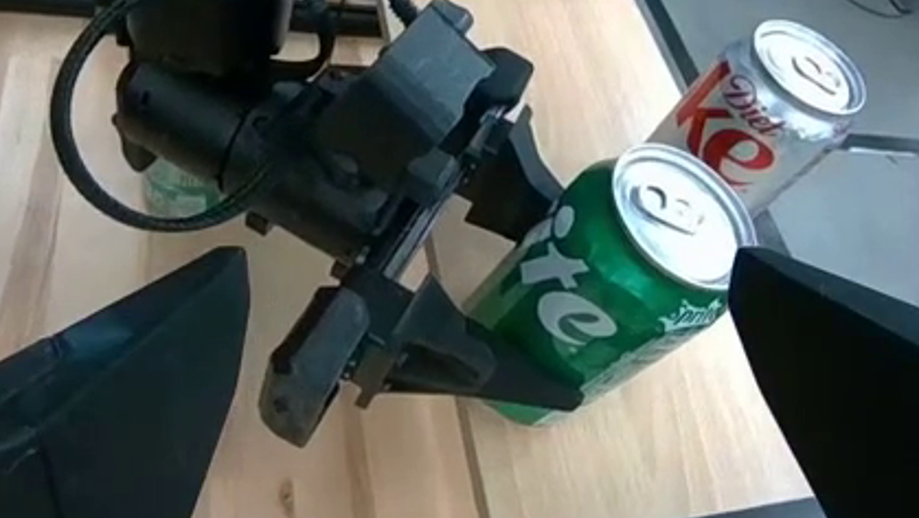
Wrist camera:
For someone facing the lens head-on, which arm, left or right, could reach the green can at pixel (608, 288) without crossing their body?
left
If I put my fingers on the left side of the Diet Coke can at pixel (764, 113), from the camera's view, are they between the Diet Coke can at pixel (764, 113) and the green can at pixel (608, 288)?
yes
